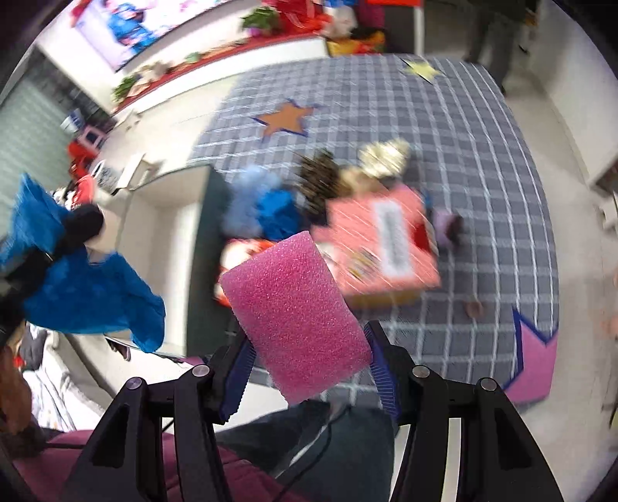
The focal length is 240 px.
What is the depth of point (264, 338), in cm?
9.8
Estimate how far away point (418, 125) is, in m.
0.36
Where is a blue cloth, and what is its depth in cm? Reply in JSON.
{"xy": [123, 304], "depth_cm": 11.0}
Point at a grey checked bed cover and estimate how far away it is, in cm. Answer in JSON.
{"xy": [471, 155], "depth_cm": 32.2}
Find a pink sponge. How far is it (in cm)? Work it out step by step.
Position in the image: (286, 300)
Edge pixels: (252, 343), (341, 294)
Size in pixels = sqrt((341 - 252)**2 + (343 - 294)**2) = 102 px
Physical size ~ 4.4 cm
Depth = focal length * physical size / size in pixels = 240 * 4.4 / 102 = 10.4 cm
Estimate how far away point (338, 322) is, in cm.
9.8
